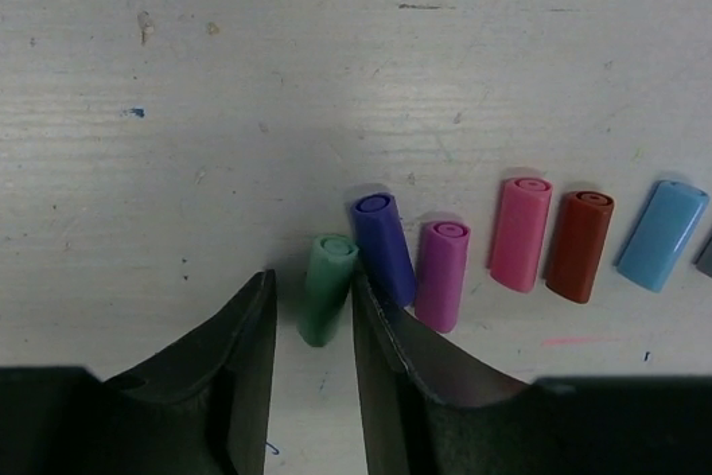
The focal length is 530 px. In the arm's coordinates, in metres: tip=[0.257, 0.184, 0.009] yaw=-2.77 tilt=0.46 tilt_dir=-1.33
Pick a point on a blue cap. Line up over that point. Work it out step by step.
Blue cap: pixel (673, 211)
Going straight down, the gripper lands at: (312, 263)
Gap right in the image ≈ 0.099 m
Gap up in the image ≈ 0.015 m
Image right, in the arm's axes = (cos(yaw), sin(yaw)) = (cos(-2.77), sin(-2.77)) = (-0.932, -0.363)
Image up, in the arm's axes = (-sin(yaw), cos(yaw)) = (0.363, -0.932)
Move = gap right × image right + gap up × image up = 0.099 × (-0.932, -0.363) + 0.015 × (0.363, -0.932) = (-0.087, -0.050) m
New position = tip + move = (0.257, 0.184) + (-0.087, -0.050) = (0.170, 0.134) m
Length of the move = √((-0.087)² + (-0.050)²) = 0.100 m
Lined up to begin with (within 0.02 m)? 0.100 ≥ 0.02, so no
